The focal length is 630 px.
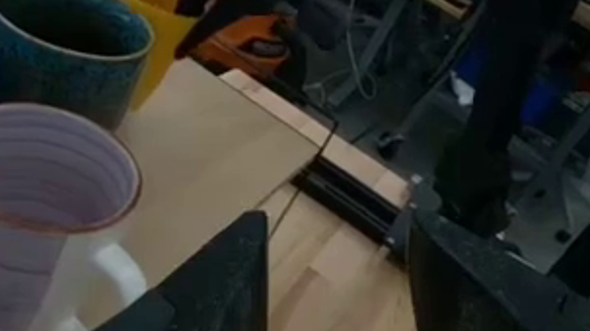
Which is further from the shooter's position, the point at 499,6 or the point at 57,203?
the point at 499,6

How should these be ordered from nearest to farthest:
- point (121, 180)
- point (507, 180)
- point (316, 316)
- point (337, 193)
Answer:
point (121, 180), point (316, 316), point (507, 180), point (337, 193)

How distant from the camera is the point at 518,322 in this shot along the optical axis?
0.068 m

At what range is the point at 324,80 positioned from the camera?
324.2 cm

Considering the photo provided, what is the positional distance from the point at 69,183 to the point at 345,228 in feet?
1.681

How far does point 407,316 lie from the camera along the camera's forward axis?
0.713m

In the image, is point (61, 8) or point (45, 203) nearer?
point (45, 203)

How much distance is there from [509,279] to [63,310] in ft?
0.818

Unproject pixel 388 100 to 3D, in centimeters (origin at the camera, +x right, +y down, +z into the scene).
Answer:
(50.8, -35.8, 343.3)

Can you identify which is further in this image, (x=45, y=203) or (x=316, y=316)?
(x=316, y=316)

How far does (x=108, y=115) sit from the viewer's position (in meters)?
0.379

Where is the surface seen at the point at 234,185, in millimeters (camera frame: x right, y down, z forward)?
(-48, 16, 503)

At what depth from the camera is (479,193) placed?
2.350ft

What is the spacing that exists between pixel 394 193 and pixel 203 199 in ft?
1.533

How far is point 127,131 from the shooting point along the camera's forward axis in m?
0.496

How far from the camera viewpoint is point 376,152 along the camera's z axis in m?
2.912

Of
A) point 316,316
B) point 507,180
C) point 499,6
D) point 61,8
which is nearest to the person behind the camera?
point 61,8

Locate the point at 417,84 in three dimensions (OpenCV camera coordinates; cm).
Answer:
(72.5, -48.1, 372.2)

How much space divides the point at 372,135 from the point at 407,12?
2.796 feet

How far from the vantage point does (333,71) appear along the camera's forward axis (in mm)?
3392

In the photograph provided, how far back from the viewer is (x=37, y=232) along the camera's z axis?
0.244m

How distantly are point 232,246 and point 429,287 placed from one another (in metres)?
0.030
